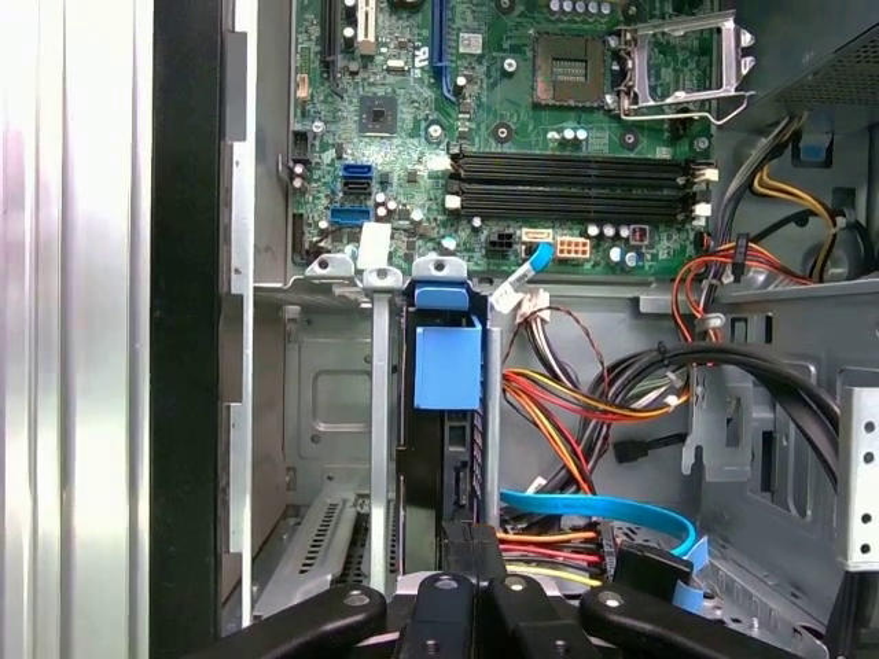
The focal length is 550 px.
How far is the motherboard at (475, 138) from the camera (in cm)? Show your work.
Physical span ≈ 24.5 cm
Opposite edges: (291, 138), (710, 138)
Apparent span = 710 - 291 = 419 px
Distance from the camera = focal length × physical span / apparent span = 550 × 24.5 / 419 = 32.2 cm
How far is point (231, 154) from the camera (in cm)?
15.9
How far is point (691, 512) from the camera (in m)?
0.340
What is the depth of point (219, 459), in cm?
15.5
